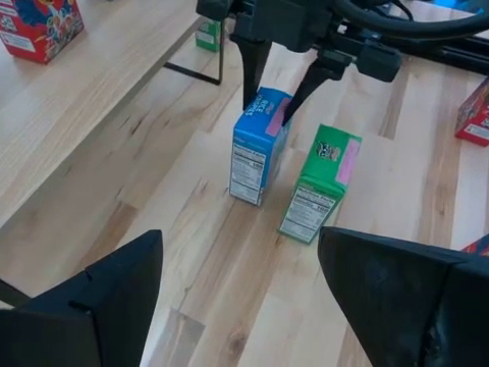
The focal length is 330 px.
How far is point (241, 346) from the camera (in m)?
0.329
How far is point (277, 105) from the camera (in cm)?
33.1
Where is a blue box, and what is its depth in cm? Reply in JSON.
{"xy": [260, 132], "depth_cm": 31.2}
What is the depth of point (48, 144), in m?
0.272
